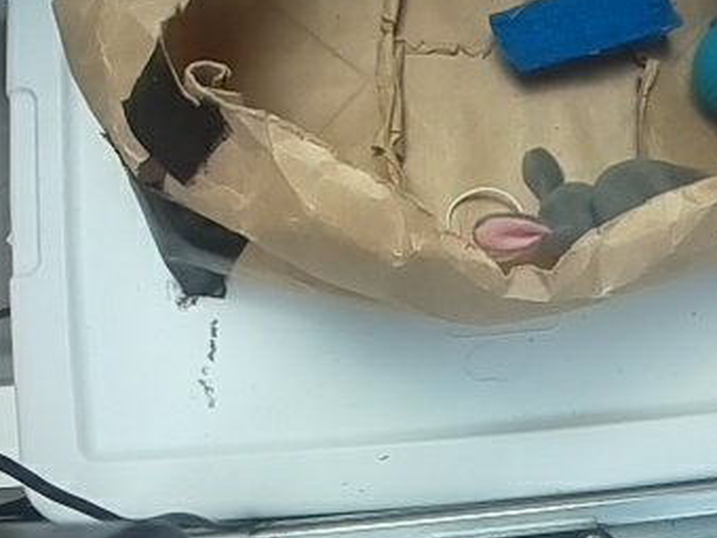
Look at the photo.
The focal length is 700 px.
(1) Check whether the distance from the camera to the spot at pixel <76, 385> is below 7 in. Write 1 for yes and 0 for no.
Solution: 0
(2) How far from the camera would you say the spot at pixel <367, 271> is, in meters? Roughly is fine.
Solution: The spot at pixel <367, 271> sits about 0.18 m away.
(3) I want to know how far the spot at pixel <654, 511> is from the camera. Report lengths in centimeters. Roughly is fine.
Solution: About 26 cm.
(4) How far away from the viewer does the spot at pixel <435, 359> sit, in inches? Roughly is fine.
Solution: Its depth is about 11 in.
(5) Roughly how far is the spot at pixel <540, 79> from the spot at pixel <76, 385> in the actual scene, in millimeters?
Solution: Close to 235 mm.
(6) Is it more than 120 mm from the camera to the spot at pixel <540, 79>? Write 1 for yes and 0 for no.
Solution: 1
